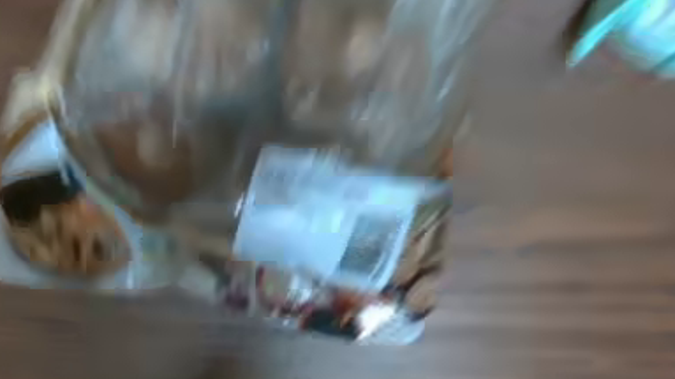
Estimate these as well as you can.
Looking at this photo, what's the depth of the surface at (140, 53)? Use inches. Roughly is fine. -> 7 in
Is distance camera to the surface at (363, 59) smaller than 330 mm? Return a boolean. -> true
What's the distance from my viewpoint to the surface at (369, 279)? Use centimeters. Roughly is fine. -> 18 cm
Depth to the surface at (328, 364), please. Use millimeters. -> 227 mm
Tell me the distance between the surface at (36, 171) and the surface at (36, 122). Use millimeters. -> 15 mm
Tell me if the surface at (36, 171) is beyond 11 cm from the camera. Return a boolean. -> true
